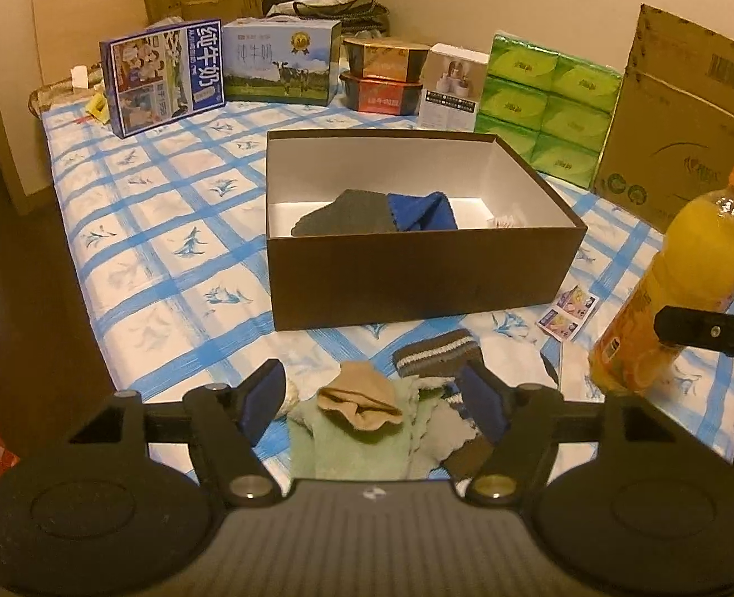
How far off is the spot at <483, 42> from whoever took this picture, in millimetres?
1243 millimetres.

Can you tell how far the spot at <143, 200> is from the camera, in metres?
0.576 metres.

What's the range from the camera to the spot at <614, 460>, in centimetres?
6.1 centimetres.

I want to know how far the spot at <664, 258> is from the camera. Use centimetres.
30.3 centimetres.

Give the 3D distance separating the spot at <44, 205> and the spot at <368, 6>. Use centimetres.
162.1 centimetres.

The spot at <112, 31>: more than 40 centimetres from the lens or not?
Yes.

